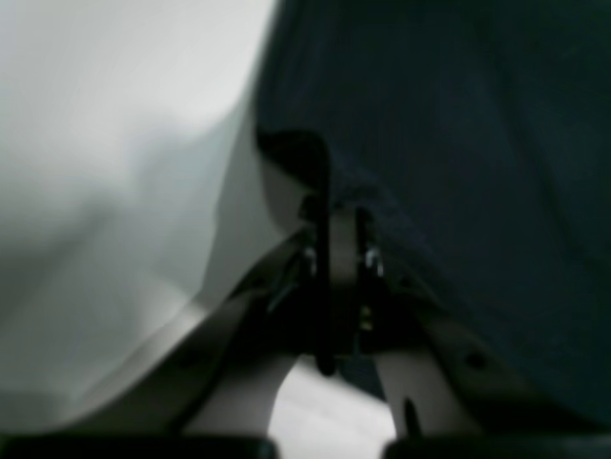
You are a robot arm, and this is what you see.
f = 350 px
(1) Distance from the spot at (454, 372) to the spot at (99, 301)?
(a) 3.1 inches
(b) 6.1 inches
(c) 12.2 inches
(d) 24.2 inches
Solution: (b)
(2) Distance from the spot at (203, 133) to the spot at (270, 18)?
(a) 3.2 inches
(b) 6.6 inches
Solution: (a)
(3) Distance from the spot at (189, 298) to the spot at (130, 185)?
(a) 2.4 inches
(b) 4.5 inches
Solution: (a)
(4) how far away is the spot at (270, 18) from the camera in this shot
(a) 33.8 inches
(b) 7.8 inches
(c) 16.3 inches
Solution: (b)
